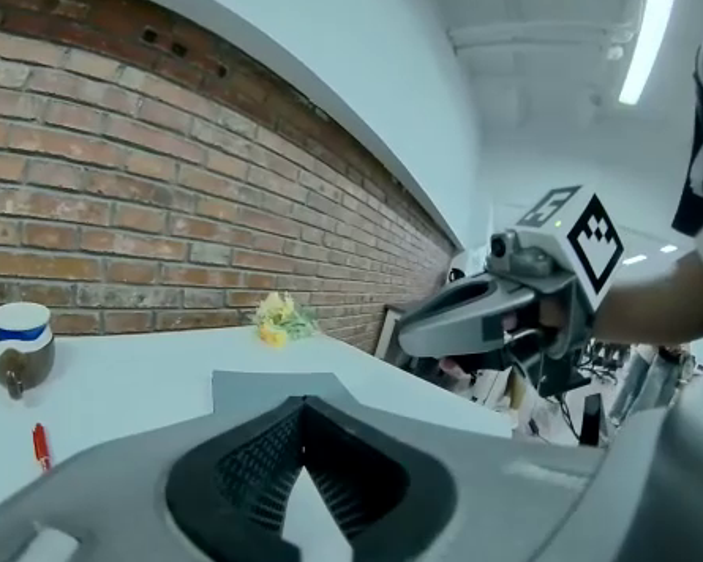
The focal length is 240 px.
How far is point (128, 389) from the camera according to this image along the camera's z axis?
210 millimetres

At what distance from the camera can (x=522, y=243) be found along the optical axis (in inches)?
7.35

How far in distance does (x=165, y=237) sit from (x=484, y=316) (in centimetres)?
58.4

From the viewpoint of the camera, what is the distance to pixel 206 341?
1.346 feet

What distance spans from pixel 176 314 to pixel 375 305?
109.7 cm

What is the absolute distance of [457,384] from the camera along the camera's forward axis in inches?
93.87

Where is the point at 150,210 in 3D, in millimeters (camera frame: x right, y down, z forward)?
(-422, -155, 388)

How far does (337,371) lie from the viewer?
0.465m

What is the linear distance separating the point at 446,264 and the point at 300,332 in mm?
2581

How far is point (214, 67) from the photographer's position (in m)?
0.399

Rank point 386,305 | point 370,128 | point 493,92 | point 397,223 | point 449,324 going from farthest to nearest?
point 493,92, point 386,305, point 397,223, point 370,128, point 449,324

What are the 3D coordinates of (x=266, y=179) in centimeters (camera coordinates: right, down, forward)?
(-23.6, -29.5, 62.0)

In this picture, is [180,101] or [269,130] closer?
[180,101]

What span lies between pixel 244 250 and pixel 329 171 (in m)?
0.442

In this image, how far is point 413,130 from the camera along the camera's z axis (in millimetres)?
1030

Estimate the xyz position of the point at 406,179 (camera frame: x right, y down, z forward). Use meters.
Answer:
(0.288, -0.508, 1.160)

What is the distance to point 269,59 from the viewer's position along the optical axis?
44.3 cm

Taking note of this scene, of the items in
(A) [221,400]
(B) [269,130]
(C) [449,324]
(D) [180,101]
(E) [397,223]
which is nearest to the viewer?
(C) [449,324]

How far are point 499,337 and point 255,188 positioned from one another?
64.5cm

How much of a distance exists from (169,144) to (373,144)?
0.719 metres

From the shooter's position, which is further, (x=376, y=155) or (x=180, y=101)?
(x=376, y=155)

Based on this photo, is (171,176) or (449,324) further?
(171,176)

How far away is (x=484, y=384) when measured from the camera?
7.680 feet
